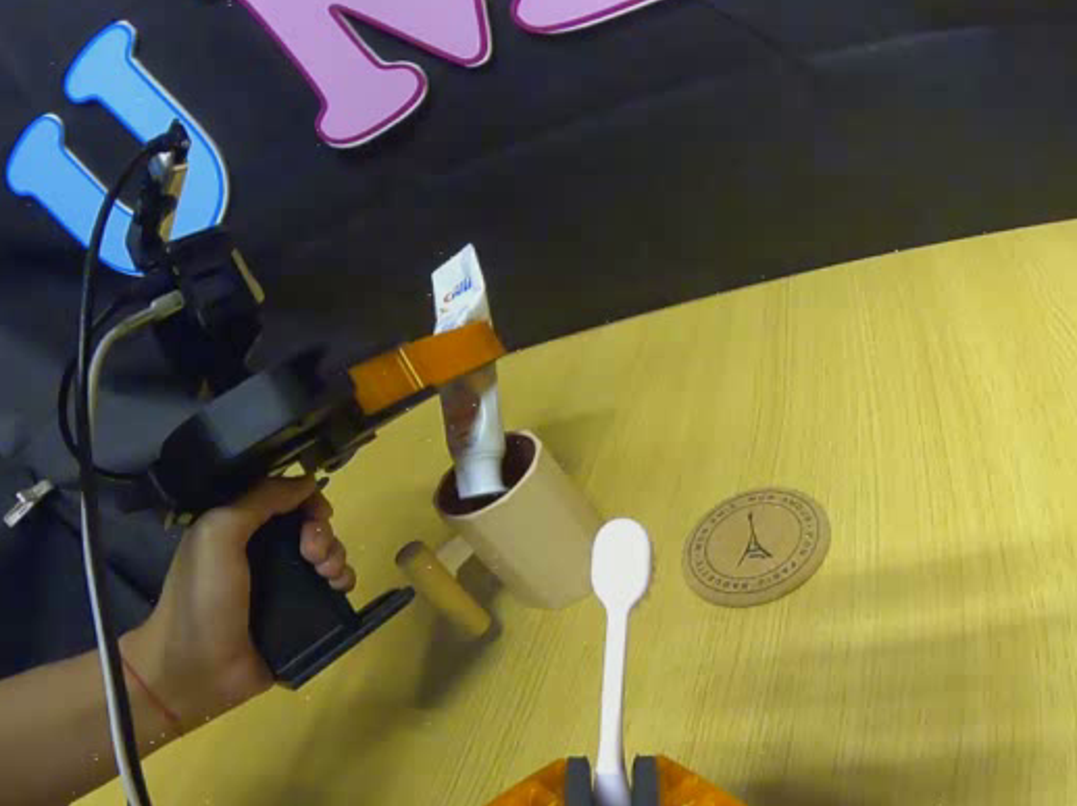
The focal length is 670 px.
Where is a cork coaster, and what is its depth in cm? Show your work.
Pixel: (761, 538)
Edge pixels: (685, 570), (827, 523)
Span in the image = √((827 − 685)² + (570 − 523)²) = 150 px
Actual span ≈ 9.0 cm
Depth = focal length × actual span ÷ span in the image = 670 × 9.0 ÷ 150 = 40.2 cm
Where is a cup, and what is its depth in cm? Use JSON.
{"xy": [530, 527], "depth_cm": 38.3}
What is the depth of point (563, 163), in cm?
52.2
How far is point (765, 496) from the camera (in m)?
0.410
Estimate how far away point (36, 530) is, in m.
0.920
